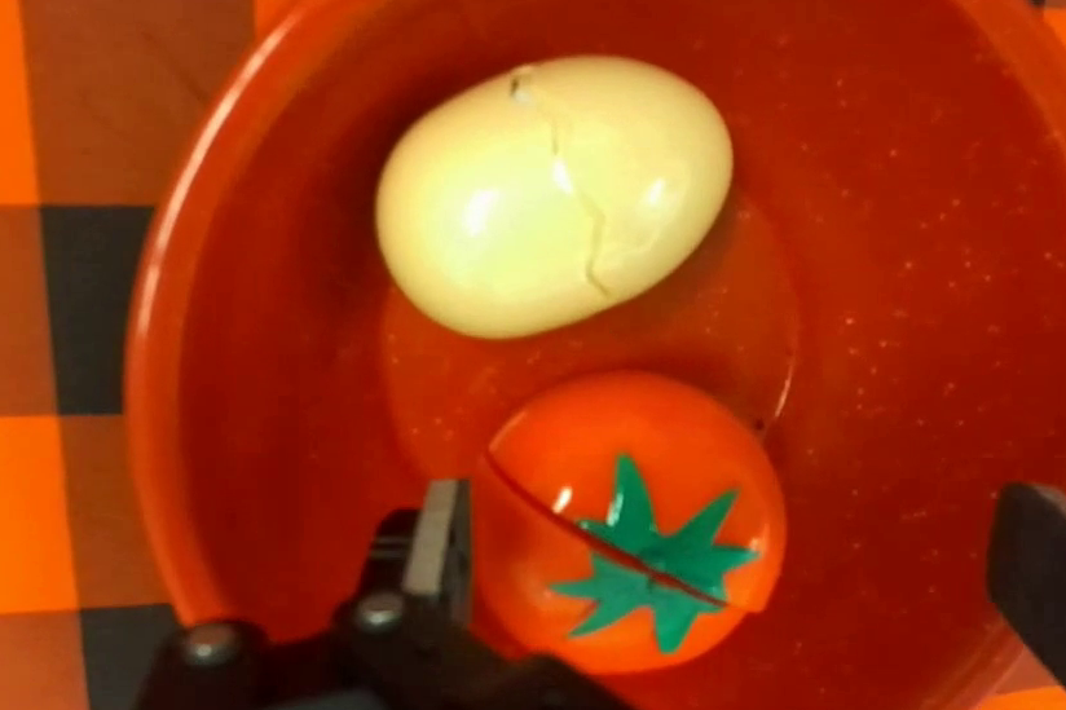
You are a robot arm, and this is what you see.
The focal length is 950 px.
### the cracked-looking egg at x=554, y=198 how wide
Use millimetres. No need to be exact. Just the number.
43

### So how long's the cracked-looking egg at x=554, y=198? Use millimetres. No need to be exact. Just the number.
64

### For this image, determine the depth of the artificial tomato at x=651, y=537. Use millimetres. No need to be exact. Just the number.
168

